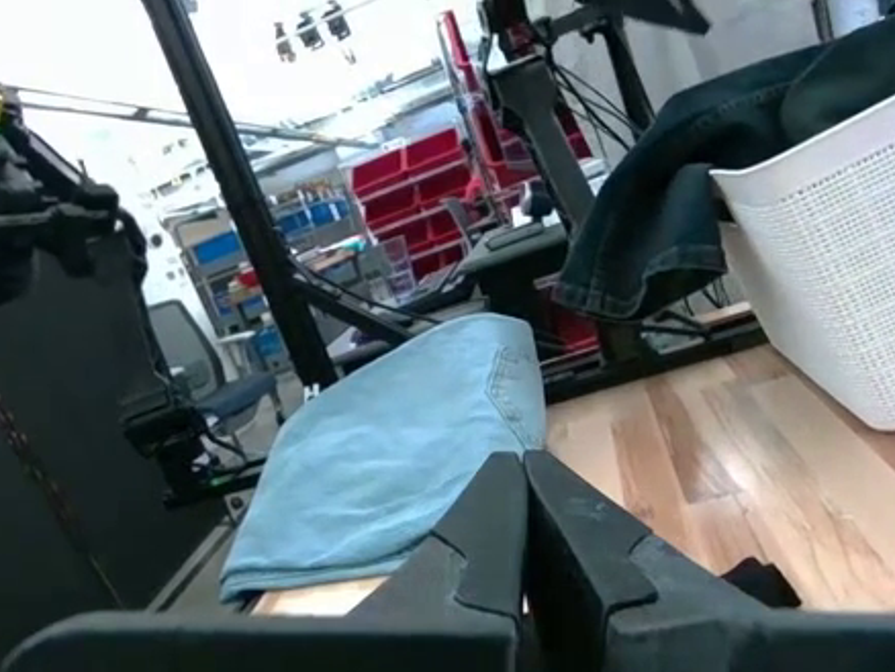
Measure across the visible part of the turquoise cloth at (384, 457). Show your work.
True size ~ 39.6 cm
Edges: (221, 593), (532, 335)
Apparent size = sqrt((532 - 221)**2 + (593 - 335)**2) = 404 px
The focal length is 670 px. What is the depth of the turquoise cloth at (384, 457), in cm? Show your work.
Distance from the camera = focal length * true size / apparent size = 670 * 39.6 / 404 = 65.7 cm
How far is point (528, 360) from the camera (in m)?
0.69
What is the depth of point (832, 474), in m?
0.46
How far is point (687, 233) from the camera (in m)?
0.50
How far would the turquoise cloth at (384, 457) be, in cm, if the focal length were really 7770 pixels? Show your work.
Distance from the camera = focal length * true size / apparent size = 7770 * 39.6 / 404 = 761.6 cm
